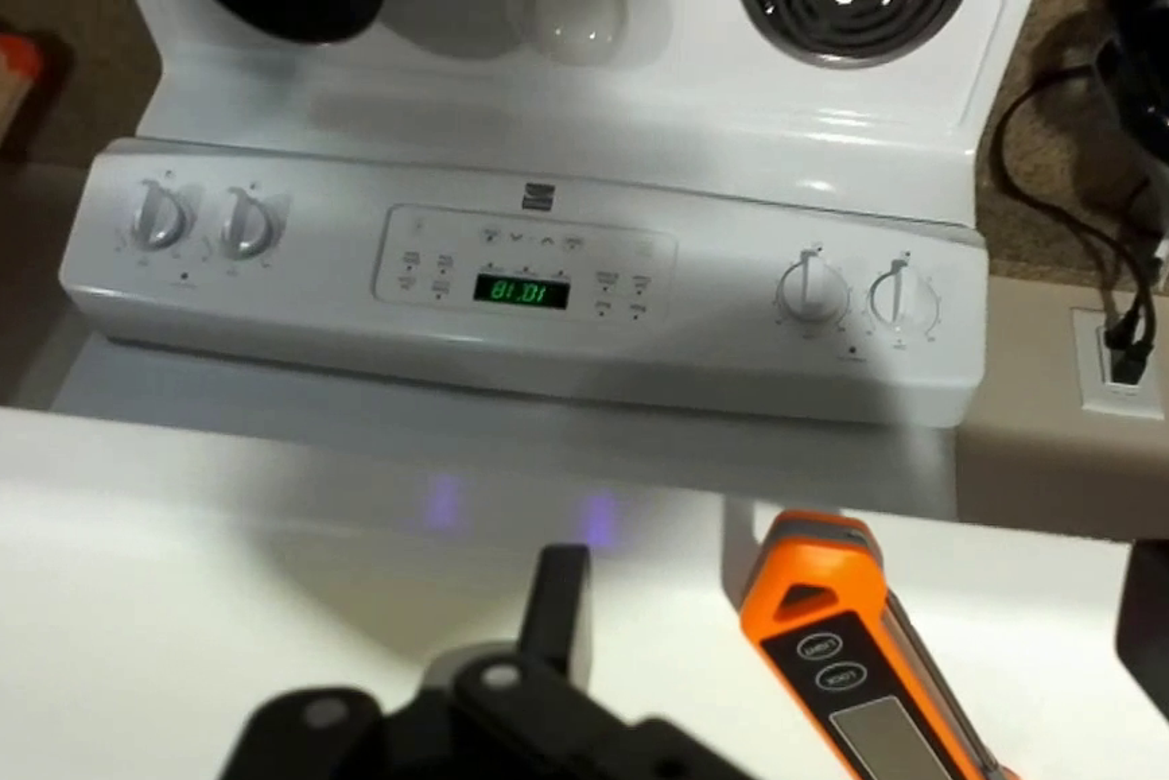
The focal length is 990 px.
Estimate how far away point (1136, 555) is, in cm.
15.8
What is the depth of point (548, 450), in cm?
83.0
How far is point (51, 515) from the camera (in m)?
0.296
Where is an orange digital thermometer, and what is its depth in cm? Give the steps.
Position in the image: (826, 624)
Endpoints: (804, 709), (920, 640)
Apparent size = sqrt((920 - 804)**2 + (709 - 640)**2) = 135 px
Actual size ~ 3.7 cm
Depth = focal length * actual size / apparent size = 990 * 3.7 / 135 = 27.1 cm
